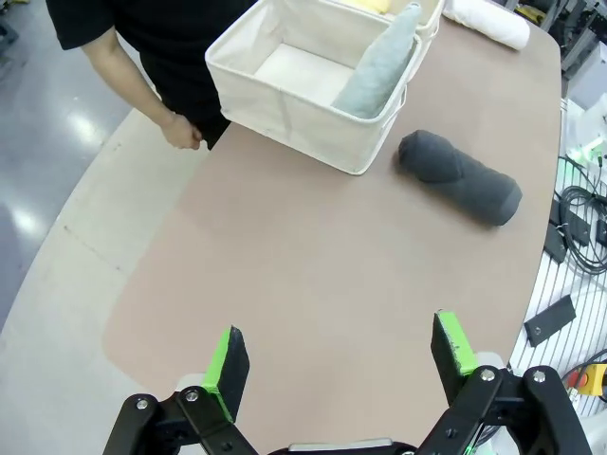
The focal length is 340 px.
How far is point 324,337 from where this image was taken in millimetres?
471

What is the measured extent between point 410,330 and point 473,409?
0.423 meters

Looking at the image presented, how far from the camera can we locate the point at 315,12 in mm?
519

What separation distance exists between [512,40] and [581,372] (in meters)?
0.773

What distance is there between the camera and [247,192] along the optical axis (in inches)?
21.04

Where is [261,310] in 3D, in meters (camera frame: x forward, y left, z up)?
(0.483, 0.058, -0.114)

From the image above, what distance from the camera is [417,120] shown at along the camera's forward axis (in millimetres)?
575

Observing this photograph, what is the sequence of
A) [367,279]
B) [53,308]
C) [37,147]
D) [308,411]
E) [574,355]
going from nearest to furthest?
[308,411], [367,279], [574,355], [53,308], [37,147]

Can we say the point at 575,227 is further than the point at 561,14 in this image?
No

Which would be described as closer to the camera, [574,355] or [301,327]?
[301,327]

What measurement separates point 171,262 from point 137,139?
1354 mm

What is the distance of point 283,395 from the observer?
44.7 centimetres

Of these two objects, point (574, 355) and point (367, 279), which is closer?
point (367, 279)

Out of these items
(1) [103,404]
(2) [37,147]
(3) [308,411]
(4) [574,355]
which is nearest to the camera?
(3) [308,411]

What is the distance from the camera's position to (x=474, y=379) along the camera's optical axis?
0.089m

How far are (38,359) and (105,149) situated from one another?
1.135 meters

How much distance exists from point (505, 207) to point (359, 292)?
258mm

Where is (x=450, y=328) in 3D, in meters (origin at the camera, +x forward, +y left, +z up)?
(0.118, -0.056, -0.037)

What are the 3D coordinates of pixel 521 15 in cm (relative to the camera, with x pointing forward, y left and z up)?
(177.2, -160.0, 157.0)

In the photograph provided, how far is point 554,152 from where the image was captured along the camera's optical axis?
1.849 ft

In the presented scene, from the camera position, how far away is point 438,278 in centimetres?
49.4

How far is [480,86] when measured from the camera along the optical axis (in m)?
0.604

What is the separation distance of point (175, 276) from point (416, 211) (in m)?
0.388
